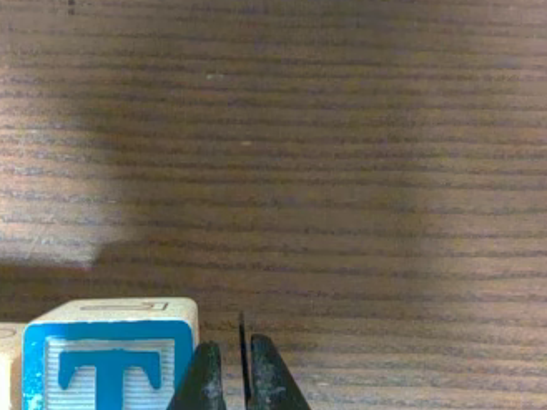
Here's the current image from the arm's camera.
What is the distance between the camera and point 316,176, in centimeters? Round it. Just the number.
13
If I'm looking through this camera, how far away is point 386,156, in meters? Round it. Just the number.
0.13
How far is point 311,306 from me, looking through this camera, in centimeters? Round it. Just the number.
13
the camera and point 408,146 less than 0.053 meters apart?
No.
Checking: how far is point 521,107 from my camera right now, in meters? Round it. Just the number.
0.13
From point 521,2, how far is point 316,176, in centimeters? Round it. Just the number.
7
